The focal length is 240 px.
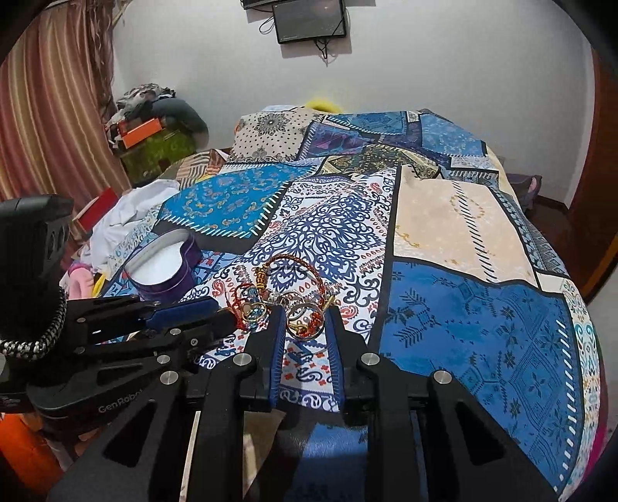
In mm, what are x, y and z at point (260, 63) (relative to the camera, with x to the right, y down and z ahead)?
(-259, -1212, 1134)

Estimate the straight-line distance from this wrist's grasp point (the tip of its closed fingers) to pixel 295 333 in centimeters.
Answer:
1.6

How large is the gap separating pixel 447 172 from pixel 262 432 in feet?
1.669

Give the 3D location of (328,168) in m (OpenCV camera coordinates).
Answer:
(0.054, -0.171, 0.445)

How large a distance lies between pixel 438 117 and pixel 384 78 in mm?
725

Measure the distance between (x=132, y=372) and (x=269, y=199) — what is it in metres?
0.288

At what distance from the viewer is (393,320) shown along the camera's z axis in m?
0.136

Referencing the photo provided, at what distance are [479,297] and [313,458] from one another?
0.162 metres

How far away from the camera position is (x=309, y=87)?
1209 mm

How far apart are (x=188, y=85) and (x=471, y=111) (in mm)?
1942

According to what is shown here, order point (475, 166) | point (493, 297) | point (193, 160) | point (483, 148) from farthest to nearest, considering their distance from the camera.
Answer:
point (193, 160), point (483, 148), point (475, 166), point (493, 297)

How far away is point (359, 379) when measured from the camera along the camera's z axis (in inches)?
2.82

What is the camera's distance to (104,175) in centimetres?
127.3

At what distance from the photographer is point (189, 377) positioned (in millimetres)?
71

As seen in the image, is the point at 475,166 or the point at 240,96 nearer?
the point at 475,166

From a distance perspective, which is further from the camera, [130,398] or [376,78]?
[376,78]

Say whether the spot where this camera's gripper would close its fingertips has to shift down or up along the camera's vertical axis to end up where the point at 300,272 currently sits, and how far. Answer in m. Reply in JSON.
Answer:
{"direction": "up", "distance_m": 0.024}

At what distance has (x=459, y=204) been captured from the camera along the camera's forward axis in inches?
10.49

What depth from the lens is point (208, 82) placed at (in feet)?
4.163

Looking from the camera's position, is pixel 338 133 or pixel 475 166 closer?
pixel 475 166

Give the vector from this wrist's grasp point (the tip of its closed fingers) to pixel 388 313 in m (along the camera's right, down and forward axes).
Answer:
(0.056, 0.001, 0.017)

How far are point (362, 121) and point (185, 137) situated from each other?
1429 millimetres

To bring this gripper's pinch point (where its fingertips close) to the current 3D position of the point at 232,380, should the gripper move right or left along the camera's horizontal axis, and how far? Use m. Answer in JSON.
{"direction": "left", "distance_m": 0.023}

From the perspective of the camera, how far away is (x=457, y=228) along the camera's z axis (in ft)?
0.754

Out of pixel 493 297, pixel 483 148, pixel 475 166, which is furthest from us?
pixel 483 148

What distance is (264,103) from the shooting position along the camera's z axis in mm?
1345

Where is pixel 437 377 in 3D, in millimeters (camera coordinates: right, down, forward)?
(45, 41, 63)
